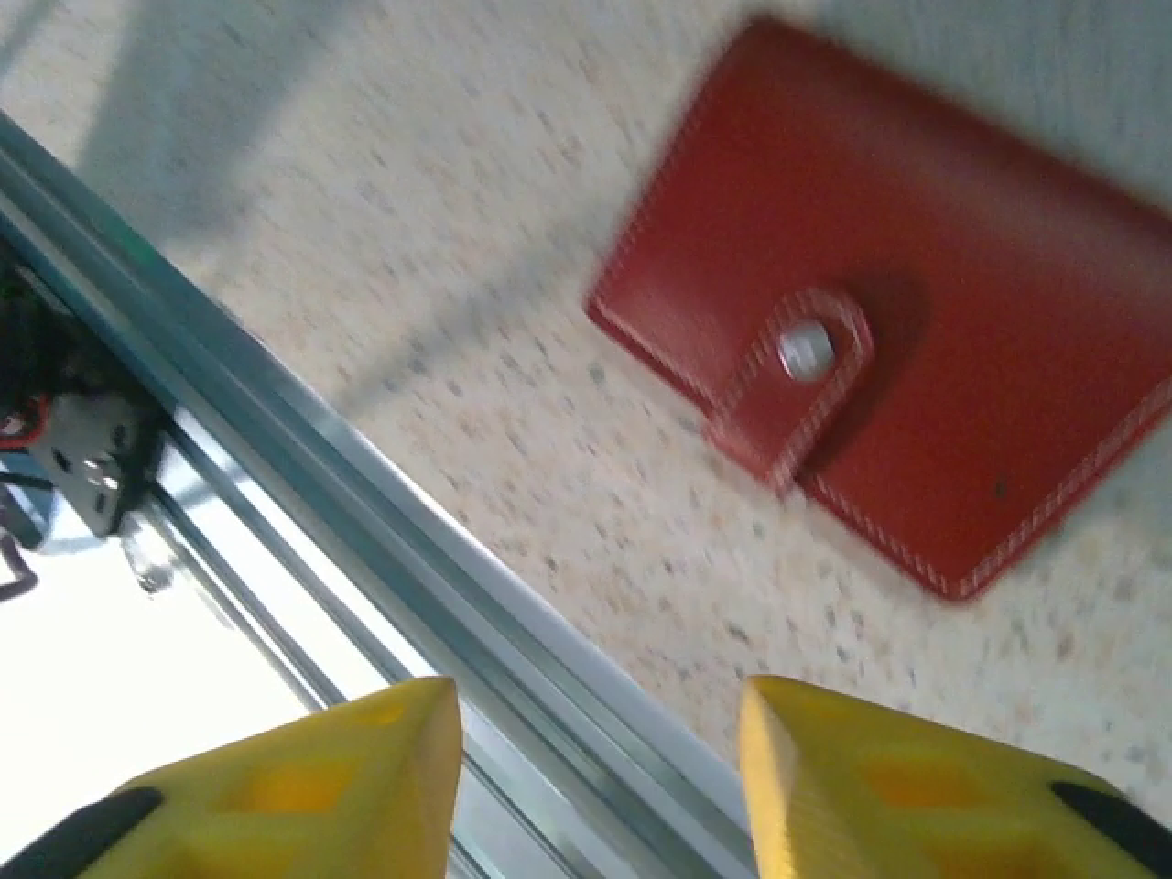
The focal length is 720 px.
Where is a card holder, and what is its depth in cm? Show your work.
Pixel: (916, 348)
Opposite edges: (647, 188), (1135, 448)
Apparent size = √((1135 - 647)² + (448 - 188)²) = 553 px
Real size ≈ 10.2 cm
Distance = focal length · real size / apparent size = 720 · 10.2 / 553 = 13.3 cm
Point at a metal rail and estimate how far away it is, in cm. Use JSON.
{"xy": [367, 458], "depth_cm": 23.4}
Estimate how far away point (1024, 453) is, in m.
0.124
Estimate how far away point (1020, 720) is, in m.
0.144
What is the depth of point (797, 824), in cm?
6.9
